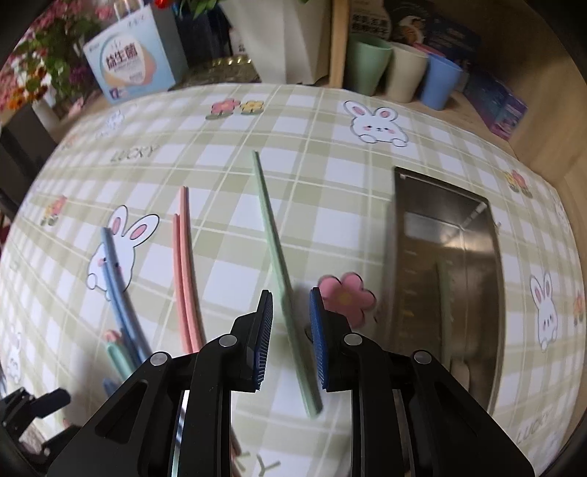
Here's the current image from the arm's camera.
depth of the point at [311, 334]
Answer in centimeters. 13.8 cm
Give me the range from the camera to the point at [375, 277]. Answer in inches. 6.1 in
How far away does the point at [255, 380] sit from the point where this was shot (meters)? 0.067 m
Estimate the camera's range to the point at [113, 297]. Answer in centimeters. 14.5 cm
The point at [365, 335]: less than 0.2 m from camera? yes
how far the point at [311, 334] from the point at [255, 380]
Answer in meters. 0.077 m
